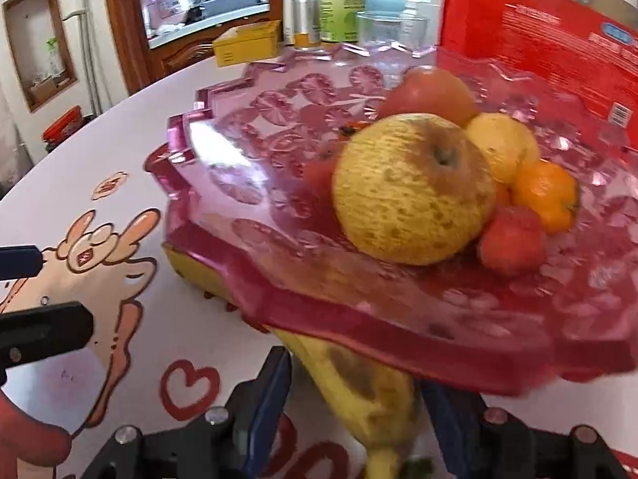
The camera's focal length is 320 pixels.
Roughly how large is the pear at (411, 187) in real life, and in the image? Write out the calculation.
True size ≈ 6.4 cm
Endpoints: (382, 118), (443, 261)
Size in pixels = √((443 - 382)² + (261 - 118)²) = 155 px
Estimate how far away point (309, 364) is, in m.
0.10
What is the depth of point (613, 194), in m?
0.14
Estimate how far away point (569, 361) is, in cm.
5.8
